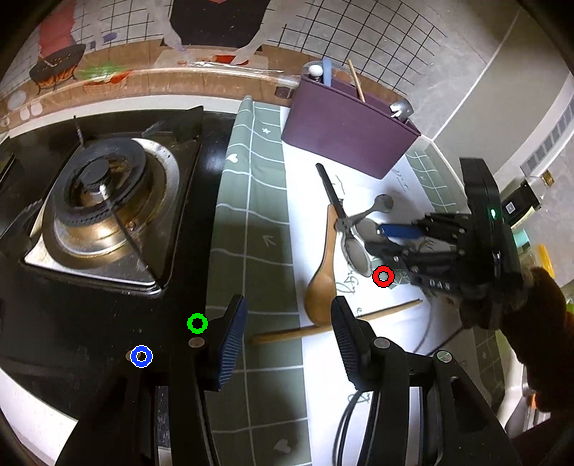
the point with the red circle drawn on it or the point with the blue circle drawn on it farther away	the point with the red circle drawn on it
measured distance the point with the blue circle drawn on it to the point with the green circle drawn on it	9.2 cm
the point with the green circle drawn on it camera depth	15.0 cm
